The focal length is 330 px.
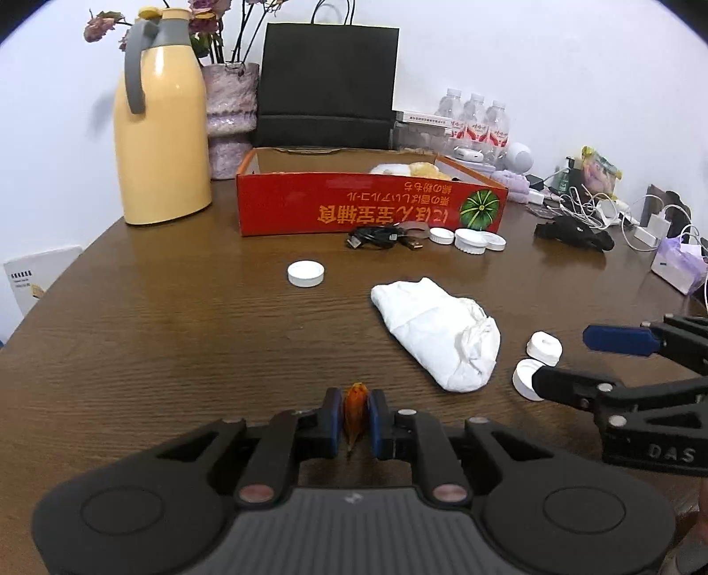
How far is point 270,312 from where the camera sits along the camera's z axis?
23.3 centimetres

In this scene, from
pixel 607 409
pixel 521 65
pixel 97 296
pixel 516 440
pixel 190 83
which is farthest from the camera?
pixel 521 65

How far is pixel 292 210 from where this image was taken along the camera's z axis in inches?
12.88

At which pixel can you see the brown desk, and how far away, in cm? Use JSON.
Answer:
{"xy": [154, 337], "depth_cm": 19.9}

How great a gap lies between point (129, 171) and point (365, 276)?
33.6 cm

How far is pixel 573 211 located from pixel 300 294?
0.73 m

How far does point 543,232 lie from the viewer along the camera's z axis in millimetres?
429

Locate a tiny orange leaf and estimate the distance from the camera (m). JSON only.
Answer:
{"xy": [355, 408], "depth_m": 0.145}

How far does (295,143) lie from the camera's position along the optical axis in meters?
0.55

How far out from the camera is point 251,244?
321 millimetres

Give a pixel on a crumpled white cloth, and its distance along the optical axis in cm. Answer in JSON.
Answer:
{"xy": [437, 331], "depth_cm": 20.8}

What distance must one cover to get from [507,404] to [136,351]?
24.1cm

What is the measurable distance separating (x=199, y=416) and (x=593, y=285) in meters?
0.42

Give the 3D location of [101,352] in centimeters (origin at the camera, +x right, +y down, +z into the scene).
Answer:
(-17.8, 2.3, 18.0)

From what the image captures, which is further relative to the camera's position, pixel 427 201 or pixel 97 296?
pixel 427 201

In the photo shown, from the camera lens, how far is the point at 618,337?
16.1 centimetres

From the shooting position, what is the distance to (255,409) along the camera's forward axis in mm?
164

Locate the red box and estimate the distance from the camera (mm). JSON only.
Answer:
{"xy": [368, 205], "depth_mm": 340}

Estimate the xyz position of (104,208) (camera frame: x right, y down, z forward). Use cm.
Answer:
(-63.6, -28.0, 61.8)

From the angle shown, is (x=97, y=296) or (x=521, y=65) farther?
(x=521, y=65)

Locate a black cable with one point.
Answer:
[377,233]

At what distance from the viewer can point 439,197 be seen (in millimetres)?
348
